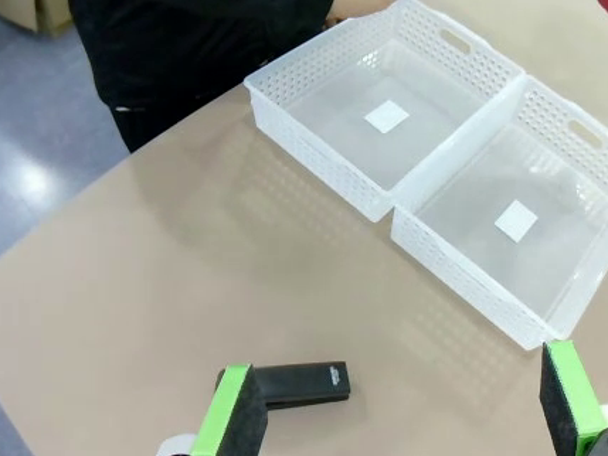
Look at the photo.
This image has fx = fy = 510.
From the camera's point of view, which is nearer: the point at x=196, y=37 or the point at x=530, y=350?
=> the point at x=530, y=350
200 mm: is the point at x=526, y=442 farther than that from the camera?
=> yes
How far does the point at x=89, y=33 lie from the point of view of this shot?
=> 611 mm
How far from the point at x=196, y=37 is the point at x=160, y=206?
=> 243 mm
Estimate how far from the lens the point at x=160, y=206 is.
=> 553 mm
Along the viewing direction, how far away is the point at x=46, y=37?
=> 2036 mm
